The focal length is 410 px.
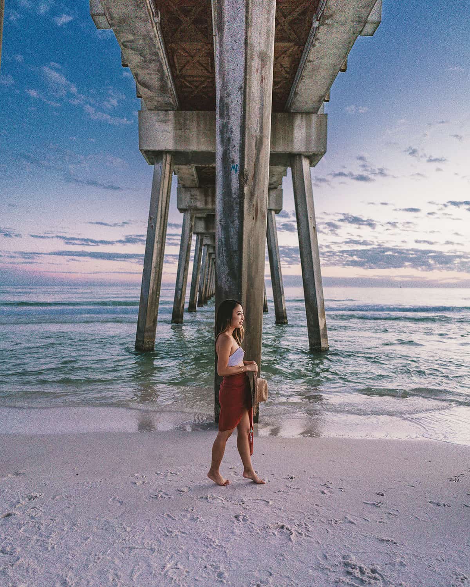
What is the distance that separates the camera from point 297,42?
7.36 m

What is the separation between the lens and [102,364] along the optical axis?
7.98 meters

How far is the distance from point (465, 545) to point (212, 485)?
1362 millimetres

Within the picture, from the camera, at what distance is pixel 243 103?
356 cm

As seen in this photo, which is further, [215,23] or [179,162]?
[179,162]

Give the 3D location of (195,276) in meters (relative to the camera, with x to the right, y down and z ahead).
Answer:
(-2.15, -0.94, 22.31)

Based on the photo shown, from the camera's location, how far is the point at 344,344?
11.4 metres

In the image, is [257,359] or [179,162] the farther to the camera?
[179,162]

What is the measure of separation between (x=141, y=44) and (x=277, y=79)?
2.74m

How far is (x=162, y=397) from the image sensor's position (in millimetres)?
5445

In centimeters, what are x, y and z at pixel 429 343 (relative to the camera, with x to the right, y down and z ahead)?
(576, 146, 1220)

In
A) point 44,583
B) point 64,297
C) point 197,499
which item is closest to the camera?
point 44,583

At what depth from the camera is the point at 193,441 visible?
11.2ft

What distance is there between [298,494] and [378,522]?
482 mm

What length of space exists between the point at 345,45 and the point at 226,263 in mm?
5842

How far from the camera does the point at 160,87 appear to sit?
8.39 m

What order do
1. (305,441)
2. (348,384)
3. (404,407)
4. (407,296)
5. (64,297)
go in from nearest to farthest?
(305,441), (404,407), (348,384), (64,297), (407,296)

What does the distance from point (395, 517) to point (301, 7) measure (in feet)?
24.3

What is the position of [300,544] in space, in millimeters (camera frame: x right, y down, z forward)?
(300, 1148, 1888)

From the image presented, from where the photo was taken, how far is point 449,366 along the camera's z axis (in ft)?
26.5

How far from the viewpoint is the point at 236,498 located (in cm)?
236

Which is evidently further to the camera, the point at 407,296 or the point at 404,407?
the point at 407,296

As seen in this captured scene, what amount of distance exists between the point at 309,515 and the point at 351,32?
24.6 feet
